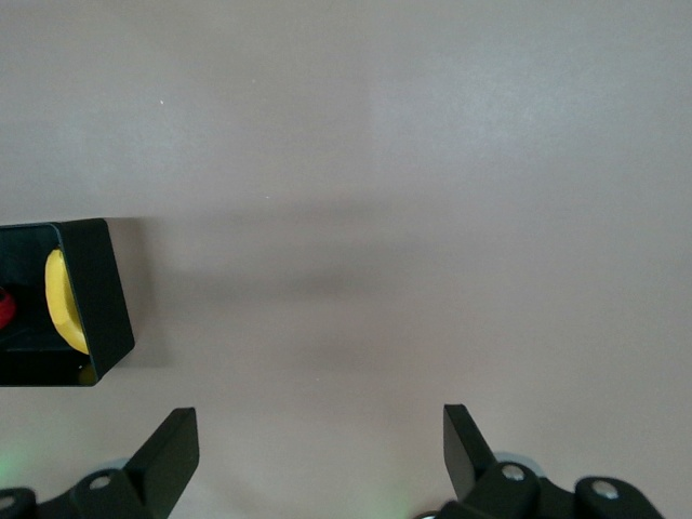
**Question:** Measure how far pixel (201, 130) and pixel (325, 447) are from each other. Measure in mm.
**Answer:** 530 mm.

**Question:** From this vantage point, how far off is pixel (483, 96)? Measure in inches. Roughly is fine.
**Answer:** 20 in.

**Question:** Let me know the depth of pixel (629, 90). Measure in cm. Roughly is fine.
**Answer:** 49 cm.

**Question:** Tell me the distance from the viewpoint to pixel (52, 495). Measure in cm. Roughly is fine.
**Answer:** 82 cm.

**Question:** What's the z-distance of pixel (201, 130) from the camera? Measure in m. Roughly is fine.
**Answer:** 0.59 m.

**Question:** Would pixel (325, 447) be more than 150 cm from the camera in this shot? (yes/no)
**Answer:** No.

